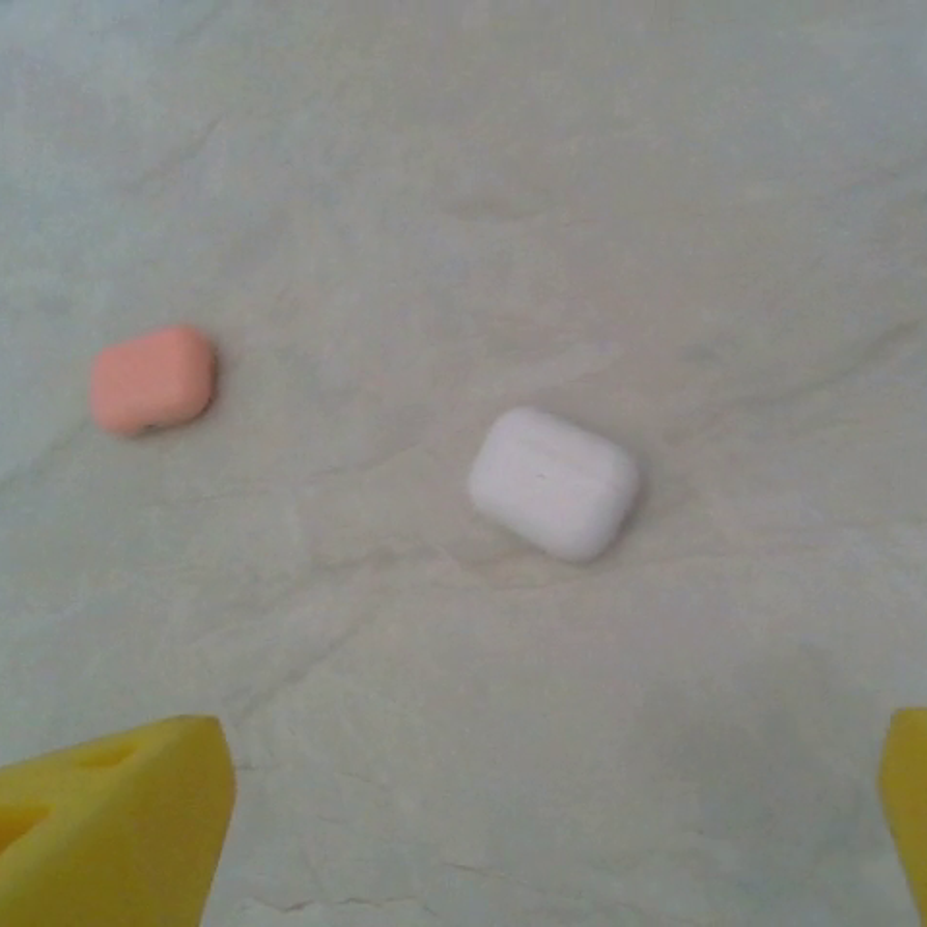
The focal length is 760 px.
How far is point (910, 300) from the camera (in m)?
0.265
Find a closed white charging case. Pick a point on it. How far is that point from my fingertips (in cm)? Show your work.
Where the fingertips would meet: at (553, 752), depth: about 9.3 cm
Closed white charging case: at (553, 483), depth: about 26.4 cm
Ahead = object depth - fingertip depth = 26.4 - 9.3 = 17.1 cm
Right of the fingertips: about 0.3 cm
Down from the fingertips: about -2.9 cm
Total distance = sqrt(ahead^2 + right^2 + down^2) = sqrt(17.1^2 + 0.3^2 + (-2.9)^2) = 17.3 cm
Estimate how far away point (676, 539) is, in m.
0.268
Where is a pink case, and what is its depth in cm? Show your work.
Pixel: (153, 379)
Edges: (91, 394), (216, 367)
Span in pixels = sqrt((216 - 91)^2 + (394 - 367)^2) = 128 px
Physical span: about 5.9 cm
Depth = focal length * physical span / span in pixels = 760 * 5.9 / 128 = 35.0 cm
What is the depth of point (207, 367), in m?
0.337
